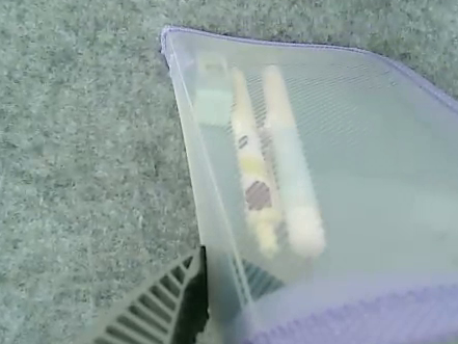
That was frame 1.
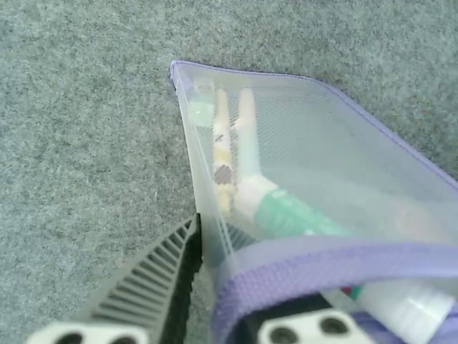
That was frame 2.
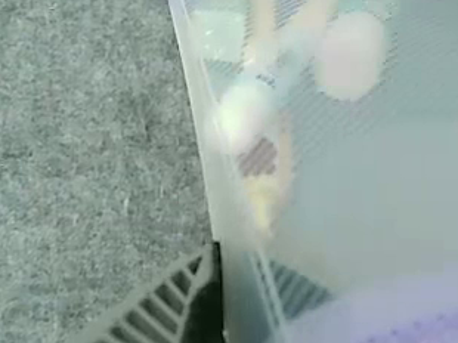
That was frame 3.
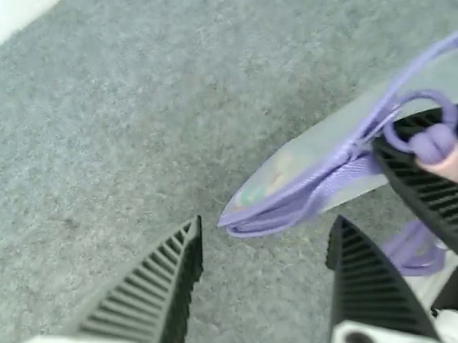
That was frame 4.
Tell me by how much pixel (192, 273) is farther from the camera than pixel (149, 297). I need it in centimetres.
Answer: 2.5 cm.
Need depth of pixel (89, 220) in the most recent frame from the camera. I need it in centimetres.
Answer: 34.5 cm.
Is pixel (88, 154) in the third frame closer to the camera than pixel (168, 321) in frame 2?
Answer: No.
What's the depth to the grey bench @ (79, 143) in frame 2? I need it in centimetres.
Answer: 24.4 cm.
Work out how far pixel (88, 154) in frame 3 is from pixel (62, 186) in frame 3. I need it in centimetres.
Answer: 1.5 cm.
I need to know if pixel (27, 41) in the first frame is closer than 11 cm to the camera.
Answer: No.
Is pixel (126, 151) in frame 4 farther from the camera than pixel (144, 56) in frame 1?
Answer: Yes.
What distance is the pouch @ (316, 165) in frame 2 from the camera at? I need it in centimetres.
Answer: 21.4 cm.
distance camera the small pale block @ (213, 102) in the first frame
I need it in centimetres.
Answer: 22.2 cm.
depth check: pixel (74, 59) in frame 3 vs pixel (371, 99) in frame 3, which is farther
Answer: Pixel (74, 59) in frame 3.
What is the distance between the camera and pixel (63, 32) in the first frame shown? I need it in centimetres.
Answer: 25.0 cm.
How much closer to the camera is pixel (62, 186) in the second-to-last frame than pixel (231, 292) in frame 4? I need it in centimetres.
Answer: 5.4 cm.
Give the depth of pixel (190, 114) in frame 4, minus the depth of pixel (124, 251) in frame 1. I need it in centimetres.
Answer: 12.8 cm.
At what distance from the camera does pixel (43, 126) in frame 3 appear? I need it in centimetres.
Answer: 25.5 cm.
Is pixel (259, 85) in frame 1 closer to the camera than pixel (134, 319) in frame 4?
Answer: No.
